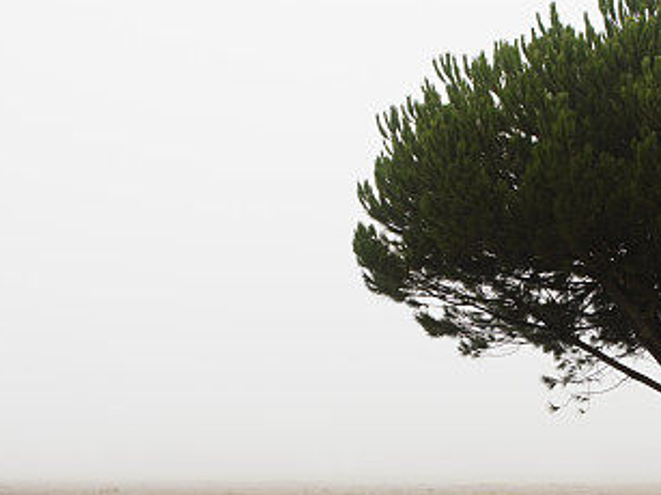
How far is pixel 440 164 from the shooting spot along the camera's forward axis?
1303 centimetres

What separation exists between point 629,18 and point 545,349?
285 inches

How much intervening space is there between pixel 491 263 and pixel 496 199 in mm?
2171

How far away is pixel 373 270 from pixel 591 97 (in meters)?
6.11

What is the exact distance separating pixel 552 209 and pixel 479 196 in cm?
125

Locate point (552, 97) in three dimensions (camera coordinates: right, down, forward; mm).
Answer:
(3580, -2375, 12220)

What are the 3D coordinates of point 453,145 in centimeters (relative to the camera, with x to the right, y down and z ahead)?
(214, -173, 1317)

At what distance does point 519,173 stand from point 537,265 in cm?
231

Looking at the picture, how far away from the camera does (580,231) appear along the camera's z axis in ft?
40.1

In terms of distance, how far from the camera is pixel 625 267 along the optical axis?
13.4m

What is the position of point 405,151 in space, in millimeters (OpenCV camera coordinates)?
(1479, -1783, 14608)

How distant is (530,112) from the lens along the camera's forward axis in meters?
12.7

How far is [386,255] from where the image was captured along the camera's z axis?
16209 mm

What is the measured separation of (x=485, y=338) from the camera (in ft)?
54.1

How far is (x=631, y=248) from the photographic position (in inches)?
524

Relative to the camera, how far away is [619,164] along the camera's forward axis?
460 inches

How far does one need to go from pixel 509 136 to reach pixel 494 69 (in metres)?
1.31

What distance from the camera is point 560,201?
1187 centimetres
